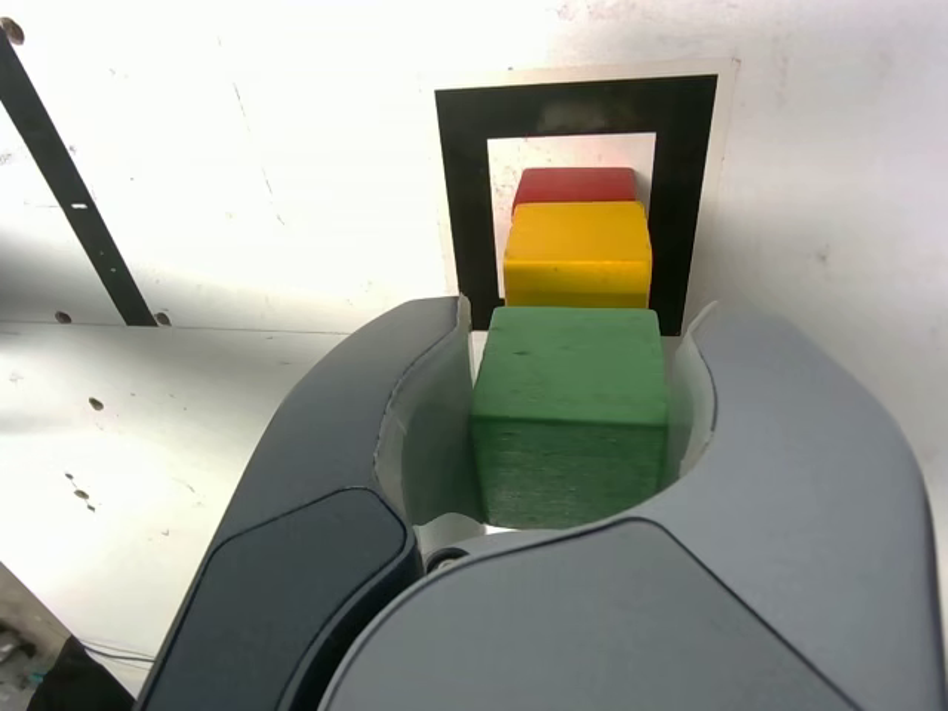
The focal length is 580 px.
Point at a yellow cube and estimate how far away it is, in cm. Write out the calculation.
Position in the image: (573, 252)
Edges: (505, 254), (651, 254)
Size in pixels = 651 - 505 = 146 px
Real size: about 4.0 cm
Distance from the camera = focal length * real size / size in pixels = 580 * 4.0 / 146 = 15.9 cm
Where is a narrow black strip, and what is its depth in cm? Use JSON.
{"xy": [24, 107], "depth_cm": 24.5}
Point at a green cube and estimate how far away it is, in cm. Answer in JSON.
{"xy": [571, 396], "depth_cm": 11.8}
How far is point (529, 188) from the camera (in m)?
0.20
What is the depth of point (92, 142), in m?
0.25
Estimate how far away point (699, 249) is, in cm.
22.8
